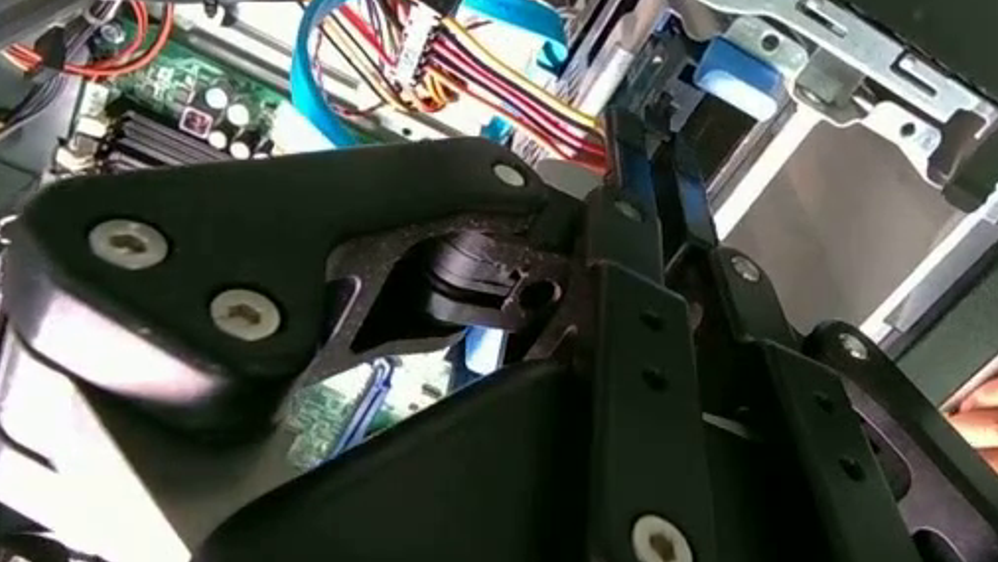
Quick check: width of the blue carrier?
=> roughly 0.4 inches
At what distance from the camera does the blue carrier appear?
=> roughly 5.9 inches
